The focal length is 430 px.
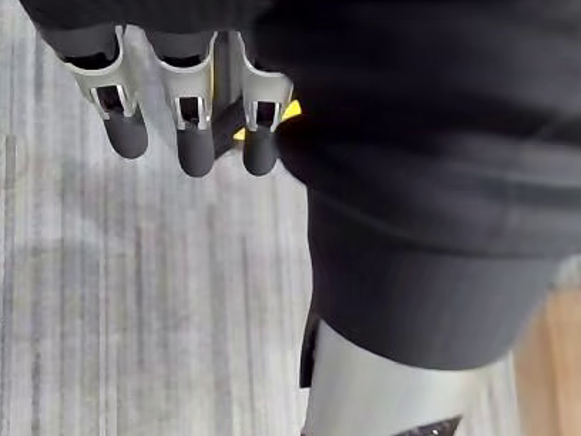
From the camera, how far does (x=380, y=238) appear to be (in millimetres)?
70

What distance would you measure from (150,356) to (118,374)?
4.6 centimetres

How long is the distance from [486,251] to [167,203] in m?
0.648

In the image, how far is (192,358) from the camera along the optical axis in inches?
25.54

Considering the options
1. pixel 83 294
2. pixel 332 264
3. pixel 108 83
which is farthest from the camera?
pixel 83 294

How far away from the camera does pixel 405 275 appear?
0.072 metres

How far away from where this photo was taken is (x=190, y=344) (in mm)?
651

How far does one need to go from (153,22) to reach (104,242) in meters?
0.581

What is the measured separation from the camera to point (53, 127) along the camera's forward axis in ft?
1.985

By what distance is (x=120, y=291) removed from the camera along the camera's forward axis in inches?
24.00

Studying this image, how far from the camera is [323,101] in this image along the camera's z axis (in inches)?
2.59

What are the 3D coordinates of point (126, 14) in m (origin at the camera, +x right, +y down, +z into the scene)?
(-0.032, -0.040, 0.085)

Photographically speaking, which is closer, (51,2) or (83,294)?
(51,2)

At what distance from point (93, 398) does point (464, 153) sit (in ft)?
2.083

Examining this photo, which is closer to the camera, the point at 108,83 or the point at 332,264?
the point at 332,264

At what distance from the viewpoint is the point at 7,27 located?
0.602 metres

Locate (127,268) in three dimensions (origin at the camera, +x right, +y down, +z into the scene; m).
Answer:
(-0.239, 0.074, 0.621)

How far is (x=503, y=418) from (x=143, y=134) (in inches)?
49.48

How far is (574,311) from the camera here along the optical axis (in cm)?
110.3

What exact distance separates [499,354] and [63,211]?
2.034 ft

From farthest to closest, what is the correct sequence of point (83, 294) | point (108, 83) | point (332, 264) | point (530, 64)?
1. point (83, 294)
2. point (108, 83)
3. point (332, 264)
4. point (530, 64)

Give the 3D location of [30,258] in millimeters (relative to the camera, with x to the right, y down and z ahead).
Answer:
(-343, 54, 559)
